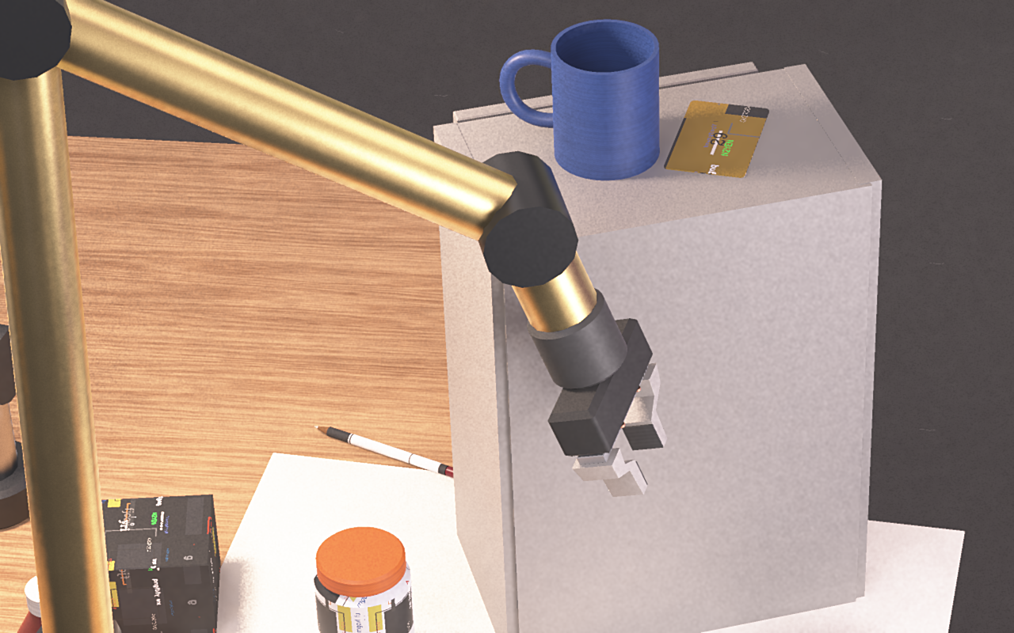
[INFO] range the pen at (387, 450) to the card at (717, 138) (metres): 0.44
[INFO] point-to-point distance the box at (163, 563)–point (505, 552) (metres): 0.25
[INFO] deeper object, point (532, 92) vs the mug at (596, 98): point (532, 92)
